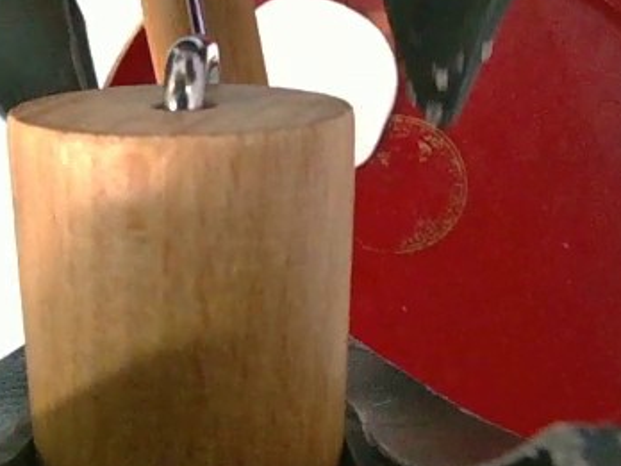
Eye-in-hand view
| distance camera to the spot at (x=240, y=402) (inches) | 2.9 |
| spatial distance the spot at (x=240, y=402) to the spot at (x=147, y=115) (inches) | 1.2 |
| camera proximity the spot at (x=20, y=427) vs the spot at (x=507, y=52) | spot at (x=20, y=427) |
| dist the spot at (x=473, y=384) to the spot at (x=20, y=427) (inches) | 12.0 |
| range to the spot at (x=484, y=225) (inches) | 14.8 |
